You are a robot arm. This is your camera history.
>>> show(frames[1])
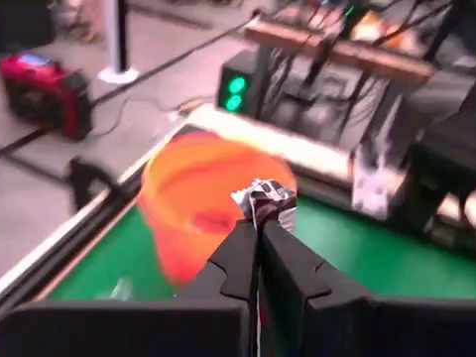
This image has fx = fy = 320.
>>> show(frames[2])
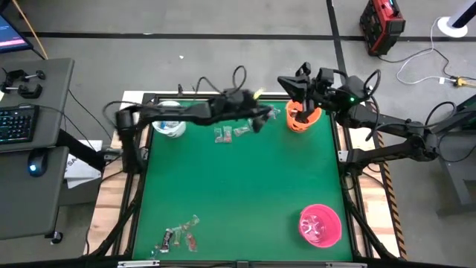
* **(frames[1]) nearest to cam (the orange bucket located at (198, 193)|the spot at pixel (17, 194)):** the orange bucket located at (198, 193)
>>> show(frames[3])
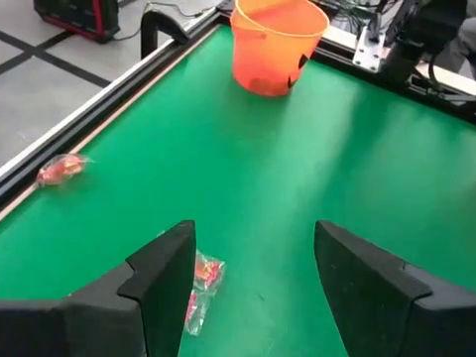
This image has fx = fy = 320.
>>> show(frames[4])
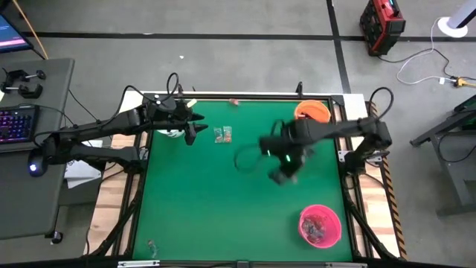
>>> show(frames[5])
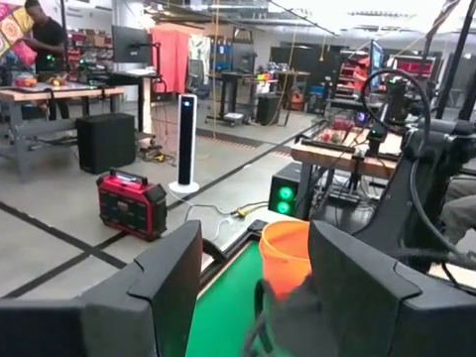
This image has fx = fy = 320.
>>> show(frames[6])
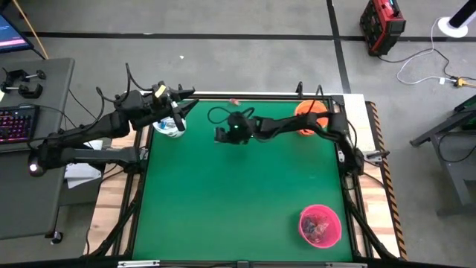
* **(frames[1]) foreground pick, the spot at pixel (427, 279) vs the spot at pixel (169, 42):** the spot at pixel (427, 279)
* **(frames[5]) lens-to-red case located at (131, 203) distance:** 220 centimeters
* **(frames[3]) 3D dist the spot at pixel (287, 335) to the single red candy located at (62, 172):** 29 centimeters
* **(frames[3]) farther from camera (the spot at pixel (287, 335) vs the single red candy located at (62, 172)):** the single red candy located at (62, 172)
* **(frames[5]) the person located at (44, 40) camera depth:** 370 centimeters
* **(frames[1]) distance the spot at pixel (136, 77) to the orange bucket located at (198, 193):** 268 centimeters
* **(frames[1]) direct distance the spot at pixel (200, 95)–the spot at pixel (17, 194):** 160 centimeters
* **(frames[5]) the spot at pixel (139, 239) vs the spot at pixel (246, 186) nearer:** the spot at pixel (139, 239)
